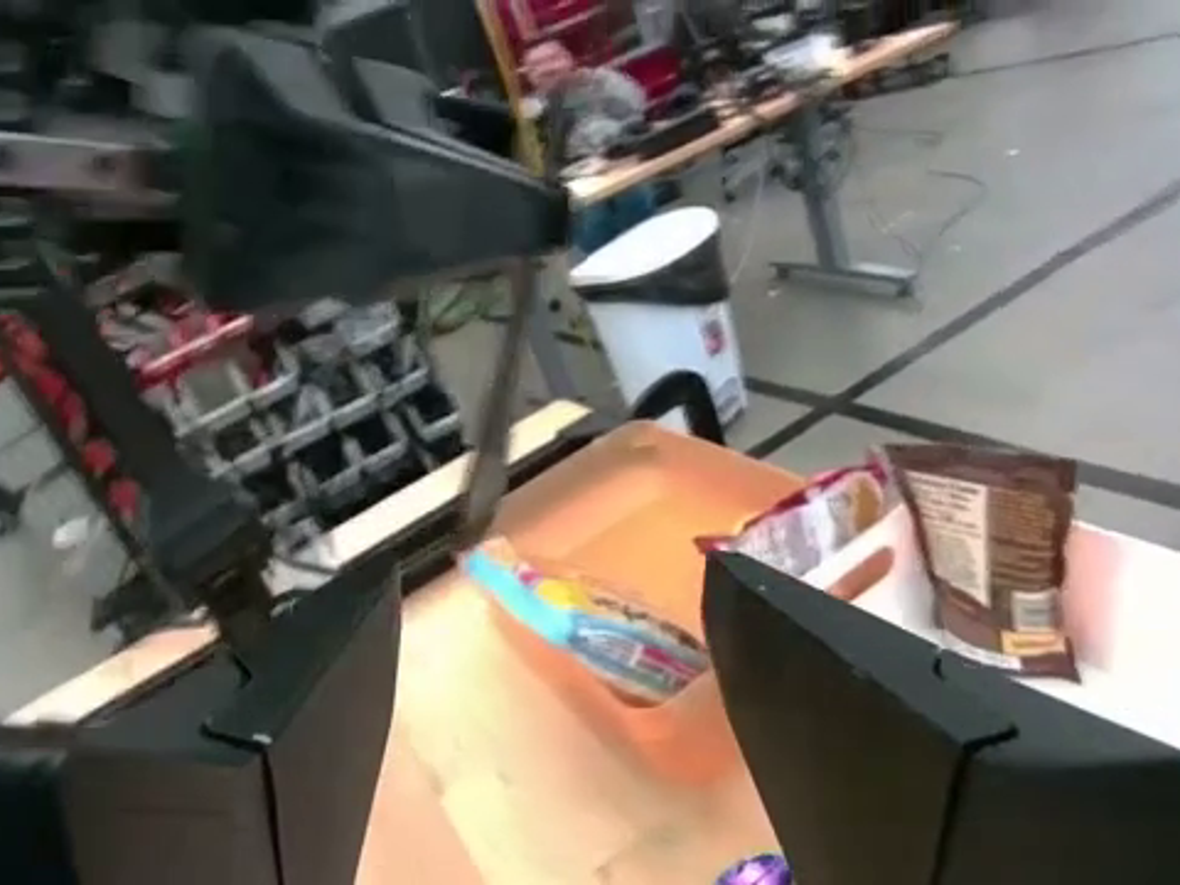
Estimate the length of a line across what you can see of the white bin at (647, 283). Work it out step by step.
Real span ≈ 37.4 cm
Edge pixels: (598, 333), (729, 313)
Apparent span = √((729 − 598)² + (333 − 313)²) = 133 px
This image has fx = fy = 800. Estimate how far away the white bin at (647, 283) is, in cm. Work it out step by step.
Depth = focal length × real span ÷ apparent span = 800 × 37.4 ÷ 133 = 225.0 cm
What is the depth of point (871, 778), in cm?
6.8
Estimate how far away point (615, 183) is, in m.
2.30
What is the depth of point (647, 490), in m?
0.64
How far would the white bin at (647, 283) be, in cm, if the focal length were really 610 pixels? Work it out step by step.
Depth = focal length × real span ÷ apparent span = 610 × 37.4 ÷ 133 = 171.5 cm
